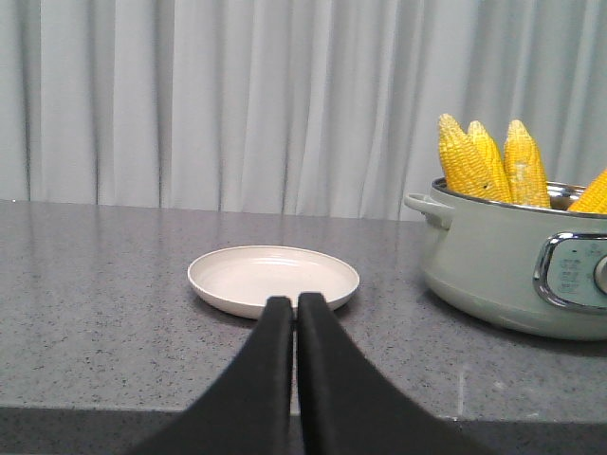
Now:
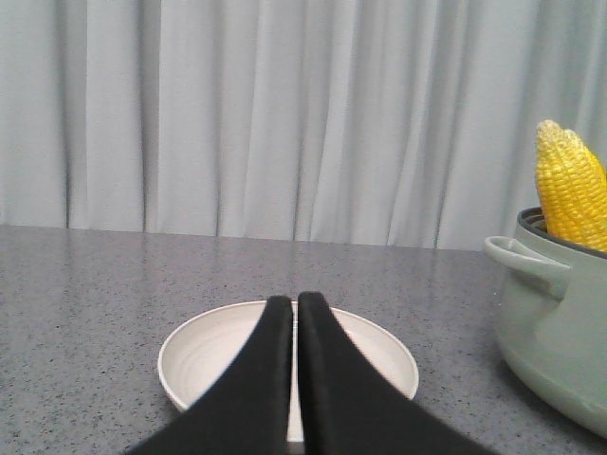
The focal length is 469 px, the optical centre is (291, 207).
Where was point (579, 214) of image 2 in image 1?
[463, 175]
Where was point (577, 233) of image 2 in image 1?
[462, 188]
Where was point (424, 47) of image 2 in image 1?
[385, 57]
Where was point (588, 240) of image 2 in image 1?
[469, 192]
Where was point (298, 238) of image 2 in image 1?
[286, 212]
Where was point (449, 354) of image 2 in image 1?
[389, 280]
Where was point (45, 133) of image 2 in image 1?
[79, 127]
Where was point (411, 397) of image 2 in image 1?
[349, 292]
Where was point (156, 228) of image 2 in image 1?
[169, 205]
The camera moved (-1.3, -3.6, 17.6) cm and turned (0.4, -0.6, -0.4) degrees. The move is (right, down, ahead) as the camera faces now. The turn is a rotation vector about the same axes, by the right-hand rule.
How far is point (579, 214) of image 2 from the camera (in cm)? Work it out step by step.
In image 1: (463, 175)
Lens distortion: small
Corrected for the turn = (463, 175) rotated by (-0.4, 0.6, 0.4) degrees = (469, 179)
Disparity in x = 469 - 579 = -110 px
Pixels from centre = 469 - 291 = 178 px
Depth = (focal length · move right - pixels from centre · move ahead) / disparity = (469 · (-1.3) - 178 · 17.6) / (-110) = (-609.7 - 3132.8) / (-110) = -3742.5 / (-110) = 34.0 cm
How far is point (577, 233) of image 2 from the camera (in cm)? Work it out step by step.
In image 1: (462, 188)
Lens distortion: small
Corrected for the turn = (462, 188) rotated by (-0.4, 0.6, 0.4) degrees = (468, 192)
Disparity in x = 468 - 577 = -109 px
Pixels from centre = 468 - 291 = 177 px
Depth = (focal length · move right - pixels from centre · move ahead) / disparity = (469 · (-1.3) - 177 · 17.6) / (-109) = (-609.7 - 3115.2) / (-109) = -3724.9 / (-109) = 34.2 cm
